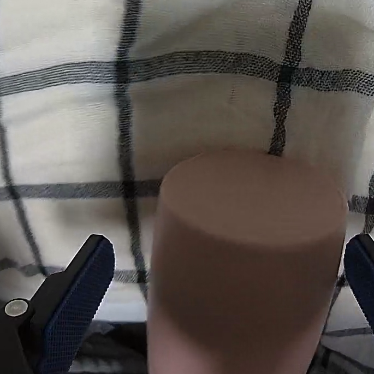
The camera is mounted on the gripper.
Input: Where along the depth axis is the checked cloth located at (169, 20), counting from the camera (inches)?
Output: 3.9 in.
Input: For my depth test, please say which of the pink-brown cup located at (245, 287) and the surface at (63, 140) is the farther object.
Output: The surface at (63, 140).
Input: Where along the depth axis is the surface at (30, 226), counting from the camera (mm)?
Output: 159 mm.
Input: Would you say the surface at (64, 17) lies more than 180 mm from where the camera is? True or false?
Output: False.
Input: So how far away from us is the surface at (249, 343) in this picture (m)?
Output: 0.096 m.
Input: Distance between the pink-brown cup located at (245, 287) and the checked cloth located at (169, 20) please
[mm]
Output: 85 mm.
